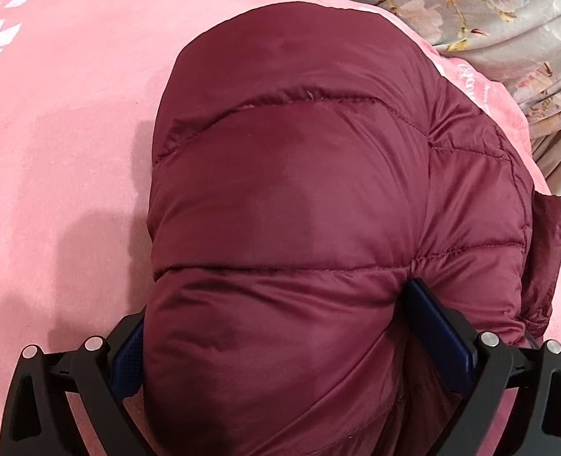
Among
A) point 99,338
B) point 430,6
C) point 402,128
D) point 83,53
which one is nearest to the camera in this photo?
point 99,338

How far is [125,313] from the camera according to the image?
0.10 m

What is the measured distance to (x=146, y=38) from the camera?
0.603 ft

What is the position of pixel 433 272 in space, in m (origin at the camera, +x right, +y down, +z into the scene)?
(0.063, 0.020, 0.099)

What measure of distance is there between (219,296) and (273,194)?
32 mm

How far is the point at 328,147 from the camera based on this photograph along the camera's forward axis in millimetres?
78

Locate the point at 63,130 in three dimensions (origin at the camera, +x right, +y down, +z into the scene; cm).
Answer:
(-14.3, -5.9, 12.6)

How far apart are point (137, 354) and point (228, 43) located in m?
0.12

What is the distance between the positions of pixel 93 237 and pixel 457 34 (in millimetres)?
699

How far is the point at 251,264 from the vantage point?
72 mm

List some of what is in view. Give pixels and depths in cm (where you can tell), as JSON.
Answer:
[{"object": "pink fleece blanket", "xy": [47, 148]}, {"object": "maroon quilted puffer jacket", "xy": [311, 192], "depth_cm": 7.5}]

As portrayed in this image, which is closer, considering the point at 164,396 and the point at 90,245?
the point at 164,396

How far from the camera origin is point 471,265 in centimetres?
9.6

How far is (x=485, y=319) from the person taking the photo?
0.290 ft

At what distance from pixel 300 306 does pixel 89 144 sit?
15.2cm

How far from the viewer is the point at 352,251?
79 mm

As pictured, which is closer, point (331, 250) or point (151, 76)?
point (331, 250)

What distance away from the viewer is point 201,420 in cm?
6.7
